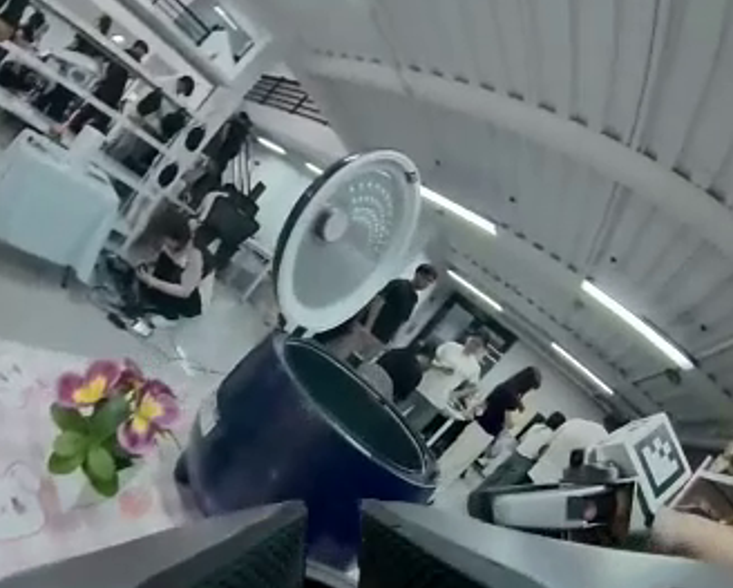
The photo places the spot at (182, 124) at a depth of 2.6 m.
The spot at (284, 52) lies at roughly 3.3 m from the camera.
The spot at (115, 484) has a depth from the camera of 0.2 m.
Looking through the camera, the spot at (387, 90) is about 3.0 m away.
